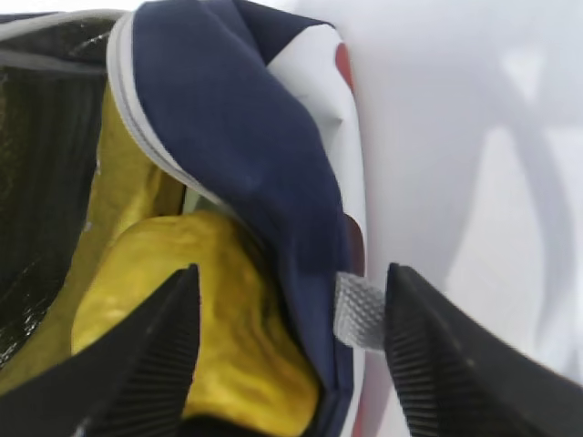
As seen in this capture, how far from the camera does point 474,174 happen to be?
19.0cm

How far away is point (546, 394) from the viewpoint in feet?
0.215

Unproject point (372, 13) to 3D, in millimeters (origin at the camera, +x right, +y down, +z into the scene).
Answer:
(39, -94, 224)

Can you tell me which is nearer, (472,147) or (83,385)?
(83,385)

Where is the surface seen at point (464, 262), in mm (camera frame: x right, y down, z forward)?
(74, 26, 194)

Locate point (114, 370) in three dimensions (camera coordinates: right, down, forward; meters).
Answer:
(-0.029, 0.027, 0.072)

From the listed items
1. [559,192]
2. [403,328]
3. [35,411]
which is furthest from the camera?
[559,192]

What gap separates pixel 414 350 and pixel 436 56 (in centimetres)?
14.8

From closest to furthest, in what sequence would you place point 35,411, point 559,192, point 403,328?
point 35,411
point 403,328
point 559,192

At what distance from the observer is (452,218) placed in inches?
7.76

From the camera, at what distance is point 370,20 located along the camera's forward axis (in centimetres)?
22.5

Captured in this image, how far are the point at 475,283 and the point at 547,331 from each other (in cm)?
3.1

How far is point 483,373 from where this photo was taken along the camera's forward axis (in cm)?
7.1

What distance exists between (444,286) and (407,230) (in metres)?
0.030

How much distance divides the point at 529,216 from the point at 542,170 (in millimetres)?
18

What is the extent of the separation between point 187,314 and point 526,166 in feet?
0.466

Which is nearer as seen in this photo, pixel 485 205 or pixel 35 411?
pixel 35 411

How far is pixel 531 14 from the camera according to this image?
0.574 feet

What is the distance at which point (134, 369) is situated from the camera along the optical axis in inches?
2.91

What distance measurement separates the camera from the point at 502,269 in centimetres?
18.3

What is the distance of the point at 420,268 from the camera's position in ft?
0.684

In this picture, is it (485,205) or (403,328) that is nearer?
(403,328)

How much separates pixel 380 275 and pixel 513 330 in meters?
0.063
